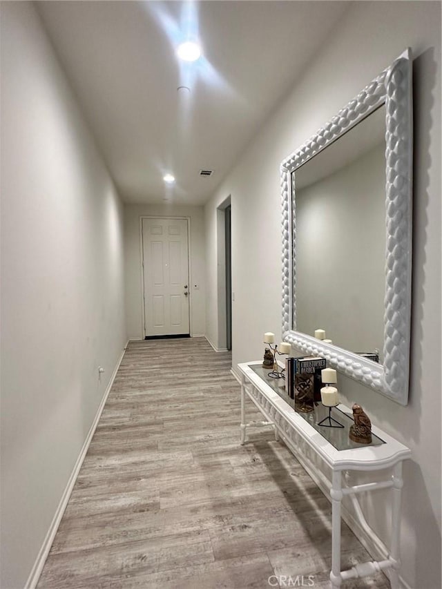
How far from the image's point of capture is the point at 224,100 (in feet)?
7.59

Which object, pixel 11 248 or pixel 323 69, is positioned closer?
pixel 11 248

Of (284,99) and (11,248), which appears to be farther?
(284,99)

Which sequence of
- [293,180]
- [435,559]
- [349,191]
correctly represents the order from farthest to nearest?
[293,180], [349,191], [435,559]

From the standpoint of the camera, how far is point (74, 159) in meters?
2.22

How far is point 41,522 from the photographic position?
142 centimetres

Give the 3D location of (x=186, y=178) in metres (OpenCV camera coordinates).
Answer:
(-0.47, -1.60, 4.28)

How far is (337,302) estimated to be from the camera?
1746mm

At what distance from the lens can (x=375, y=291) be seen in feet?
4.65

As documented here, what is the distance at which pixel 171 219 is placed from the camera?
6109mm

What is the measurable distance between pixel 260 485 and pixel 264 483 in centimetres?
3

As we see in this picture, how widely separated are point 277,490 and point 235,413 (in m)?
1.05

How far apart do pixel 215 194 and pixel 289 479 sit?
4.09 metres

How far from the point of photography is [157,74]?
2.00 m

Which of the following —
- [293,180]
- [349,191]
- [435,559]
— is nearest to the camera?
[435,559]

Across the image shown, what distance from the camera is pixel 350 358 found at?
153cm

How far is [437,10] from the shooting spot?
3.48 feet

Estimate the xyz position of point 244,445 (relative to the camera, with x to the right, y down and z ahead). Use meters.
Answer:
(0.18, 1.15, 2.36)

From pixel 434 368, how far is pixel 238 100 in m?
2.19

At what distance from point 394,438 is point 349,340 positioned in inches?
18.9

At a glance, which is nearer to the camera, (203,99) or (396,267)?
(396,267)

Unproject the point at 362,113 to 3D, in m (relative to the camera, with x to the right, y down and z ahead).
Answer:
(0.65, -0.83, 1.42)

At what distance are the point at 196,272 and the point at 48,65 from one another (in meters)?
4.68
